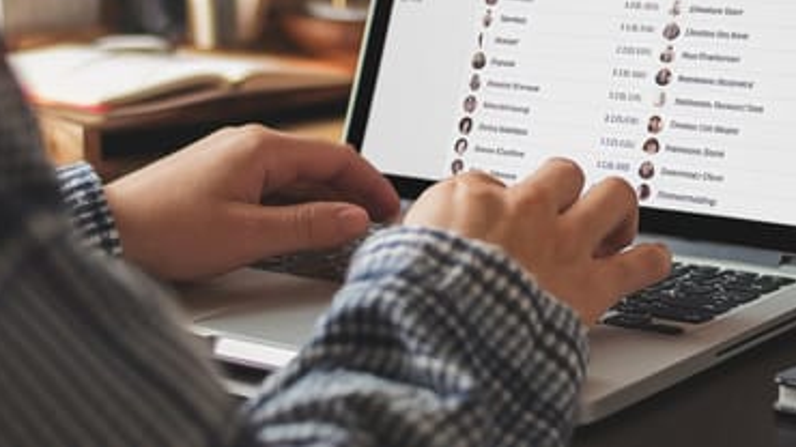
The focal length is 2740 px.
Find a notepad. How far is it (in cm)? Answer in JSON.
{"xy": [155, 76], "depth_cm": 170.9}
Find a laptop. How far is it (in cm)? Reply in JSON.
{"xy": [644, 44], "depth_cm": 133.6}
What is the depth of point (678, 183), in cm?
131.2
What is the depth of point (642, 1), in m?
1.342
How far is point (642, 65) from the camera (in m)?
1.334
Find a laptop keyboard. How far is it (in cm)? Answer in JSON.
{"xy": [629, 312], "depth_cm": 122.1}
